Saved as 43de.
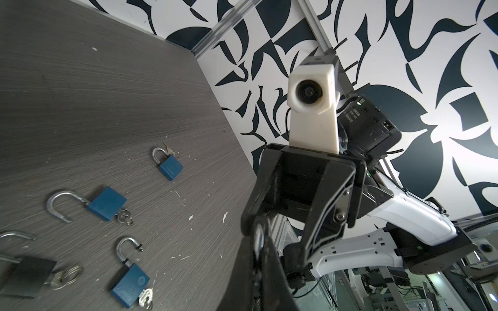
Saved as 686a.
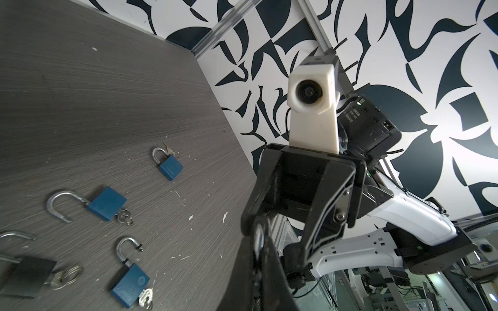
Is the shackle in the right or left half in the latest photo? Left
